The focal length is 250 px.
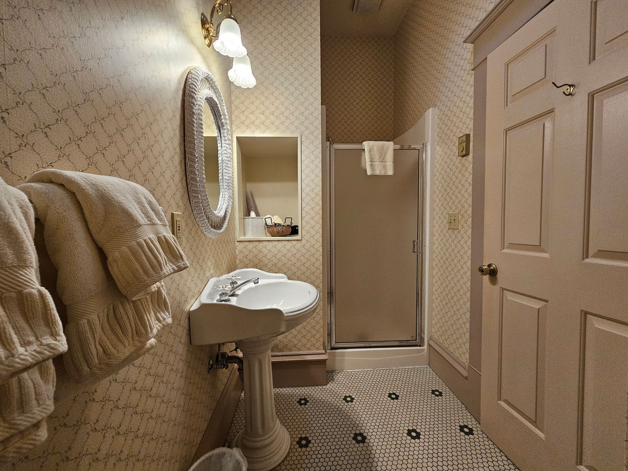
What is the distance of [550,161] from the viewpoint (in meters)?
0.95

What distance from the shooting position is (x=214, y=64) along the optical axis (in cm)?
137

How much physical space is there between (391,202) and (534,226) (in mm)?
928

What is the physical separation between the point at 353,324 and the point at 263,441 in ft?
3.12

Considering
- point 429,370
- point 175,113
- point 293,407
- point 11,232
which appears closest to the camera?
point 11,232

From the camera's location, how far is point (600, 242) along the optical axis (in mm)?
809

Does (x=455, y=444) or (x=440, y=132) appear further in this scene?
(x=440, y=132)

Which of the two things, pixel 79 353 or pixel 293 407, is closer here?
pixel 79 353

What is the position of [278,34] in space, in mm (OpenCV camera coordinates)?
(-233, -1319, 1667)

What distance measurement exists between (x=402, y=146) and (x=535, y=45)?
3.97 feet

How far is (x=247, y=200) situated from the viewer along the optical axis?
5.93 ft

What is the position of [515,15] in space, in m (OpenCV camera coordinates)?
(0.87, -0.95, 1.09)

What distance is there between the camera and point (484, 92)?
50.5 inches

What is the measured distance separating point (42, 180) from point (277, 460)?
1.38 meters

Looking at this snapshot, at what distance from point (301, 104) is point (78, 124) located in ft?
4.58

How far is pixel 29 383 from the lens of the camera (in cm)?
29

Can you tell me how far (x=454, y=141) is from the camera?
155 cm

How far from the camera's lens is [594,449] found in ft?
2.76

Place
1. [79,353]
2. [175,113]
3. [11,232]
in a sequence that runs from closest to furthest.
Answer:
[11,232], [79,353], [175,113]

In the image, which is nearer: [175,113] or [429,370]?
[175,113]

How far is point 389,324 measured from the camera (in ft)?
6.31

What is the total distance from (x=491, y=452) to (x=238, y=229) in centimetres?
181

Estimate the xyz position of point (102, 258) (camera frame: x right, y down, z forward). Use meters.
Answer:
(-0.36, 0.04, 0.43)
